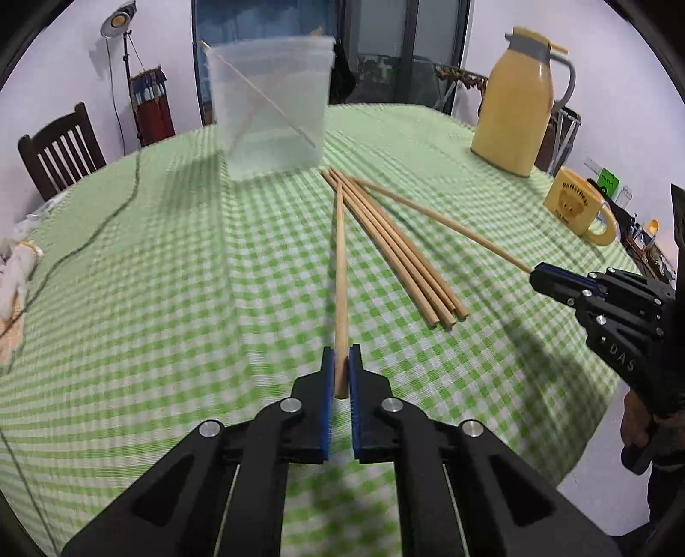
Query: Distance of the surface at x=364, y=320 from the lens?
Result: about 7.0 inches
Query: From the camera, how far is the surface at x=189, y=342?
Result: about 6.2 inches
Query: What is the Euclidean distance between the surface at x=189, y=342 and the surface at x=416, y=234?
Result: about 8.4 inches
